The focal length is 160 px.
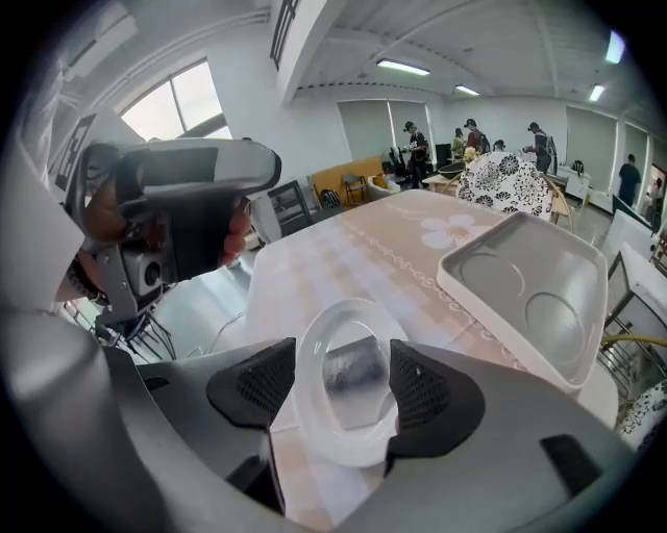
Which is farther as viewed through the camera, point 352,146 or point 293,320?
point 352,146

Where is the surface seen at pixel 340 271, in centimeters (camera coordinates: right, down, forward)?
(0.2, 1.0, 28.1)

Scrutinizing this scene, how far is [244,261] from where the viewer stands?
6.668ft

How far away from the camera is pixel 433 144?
402.2 cm

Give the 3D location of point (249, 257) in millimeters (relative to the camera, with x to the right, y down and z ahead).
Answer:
(-1307, -114, 2108)

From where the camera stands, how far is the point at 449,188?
125.7 centimetres

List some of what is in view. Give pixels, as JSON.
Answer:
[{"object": "tray", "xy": [532, 282]}]

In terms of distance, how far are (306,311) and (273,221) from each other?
183.9 centimetres

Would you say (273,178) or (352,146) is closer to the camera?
(273,178)

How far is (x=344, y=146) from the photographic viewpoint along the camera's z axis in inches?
124.90

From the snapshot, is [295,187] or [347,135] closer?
[295,187]

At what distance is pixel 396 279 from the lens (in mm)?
229

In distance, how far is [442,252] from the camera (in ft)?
0.80

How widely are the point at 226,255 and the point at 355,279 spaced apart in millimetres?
186

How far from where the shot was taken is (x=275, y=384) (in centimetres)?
7.0

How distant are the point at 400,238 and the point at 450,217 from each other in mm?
155

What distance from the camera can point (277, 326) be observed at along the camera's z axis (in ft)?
0.71

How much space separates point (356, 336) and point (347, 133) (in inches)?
170.25
